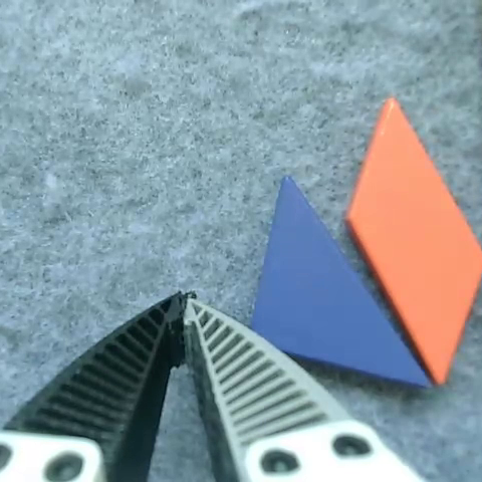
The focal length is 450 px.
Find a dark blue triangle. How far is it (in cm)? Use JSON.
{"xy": [316, 311], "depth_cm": 11.7}
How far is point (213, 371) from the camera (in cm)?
9.5
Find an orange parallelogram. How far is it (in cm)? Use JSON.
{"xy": [417, 241], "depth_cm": 11.5}
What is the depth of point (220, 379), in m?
0.092
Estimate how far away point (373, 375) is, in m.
0.115
